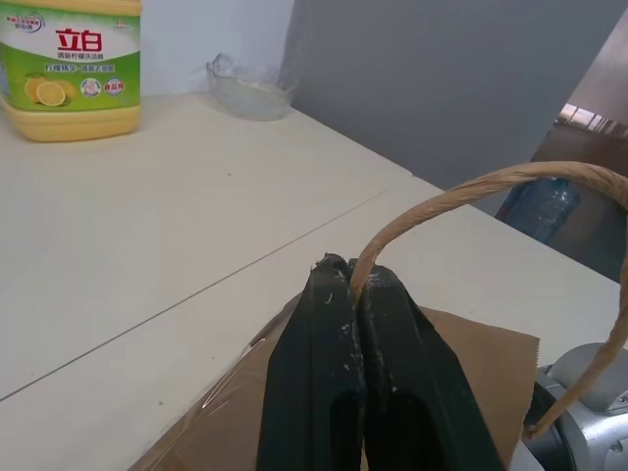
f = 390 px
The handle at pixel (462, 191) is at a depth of 77 millimeters.
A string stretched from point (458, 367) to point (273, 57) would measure 872 millimeters.
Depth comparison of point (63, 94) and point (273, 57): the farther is point (273, 57).
